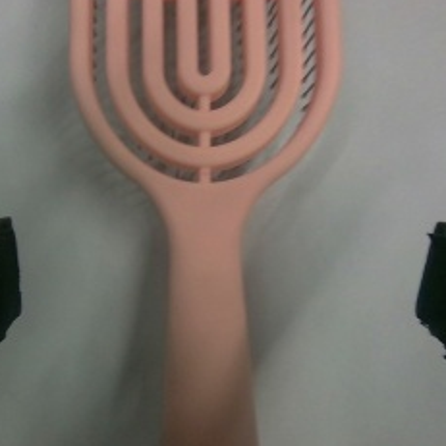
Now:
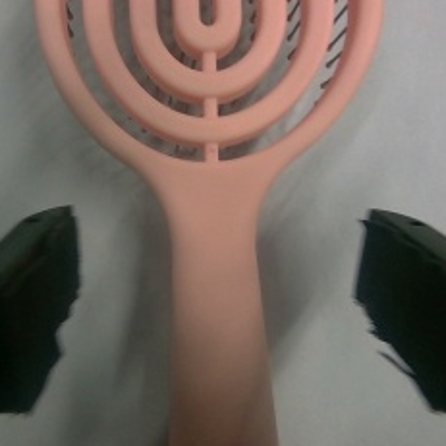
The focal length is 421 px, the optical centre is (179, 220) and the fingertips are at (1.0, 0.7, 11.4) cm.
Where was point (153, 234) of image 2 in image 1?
[157, 245]
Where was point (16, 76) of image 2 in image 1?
[46, 111]
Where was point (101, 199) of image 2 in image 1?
[113, 215]
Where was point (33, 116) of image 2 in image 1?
[58, 144]
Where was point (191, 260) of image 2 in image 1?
[184, 270]
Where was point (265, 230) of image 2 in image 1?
[253, 244]
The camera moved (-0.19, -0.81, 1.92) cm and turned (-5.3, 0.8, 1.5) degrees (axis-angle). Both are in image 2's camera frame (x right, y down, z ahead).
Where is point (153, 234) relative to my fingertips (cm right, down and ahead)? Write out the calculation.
In image 1: (157, 245)
Lens distortion: small
Without the rotation = (157, 245) rotated by (5.3, -0.8, -1.5) degrees = (151, 207)
Disparity in y = 207 - 234 = -27 px
Pixels from centre = 207 - 220 = -13 px
Depth = (focal length * move down - pixels from centre * move ahead) / disparity = (421 * (-0.81) - (-13) * 1.92) / (-27) = (-341.01 - (-24.96)) / (-27) = -316.05 / (-27) = 11.7 cm
Right of the camera = (x - centre x) * depth / focal length = (153 - 179) * 11.7 / 421 = -0.7 cm
Down from the camera = (y - centre y) * depth / focal length = (234 - 220) * 11.7 / 421 = 0.4 cm
From the fingertips = (right, down, depth) - fingertips = (-0.7, 0.4, 11.7) - (1.0, 0.7, 11.4) = (-1.7, -0.3, 0.3) cm
Would closing now pinch that exact spot? yes
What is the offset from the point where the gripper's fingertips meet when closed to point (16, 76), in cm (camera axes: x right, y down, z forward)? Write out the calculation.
In image 1: (46, 111)
Lens distortion: small
Without the rotation = (46, 111) rotated by (5.3, -0.8, -1.5) degrees = (32, 71)
Disparity in x = 32 - 16 = 16 px
Pixels from centre = 32 - 179 = -147 px
Depth = (focal length * move right - pixels from centre * move ahead) / disparity = (421 * (-0.19) - (-147) * 1.92) / 16 = (-79.99 - (-282.24)) / 16 = 202.25 / 16 = 12.6 cm
Right of the camera = (x - centre x) * depth / focal length = (16 - 179) * 12.6 / 421 = -4.9 cm
Down from the camera = (y - centre y) * depth / focal length = (76 - 220) * 12.6 / 421 = -4.3 cm
From the fingertips = (right, down, depth) - fingertips = (-4.9, -4.3, 12.6) - (1.0, 0.7, 11.4) = (-5.9, -5.0, 1.2) cm
Would closing now pinch that exact spot? no
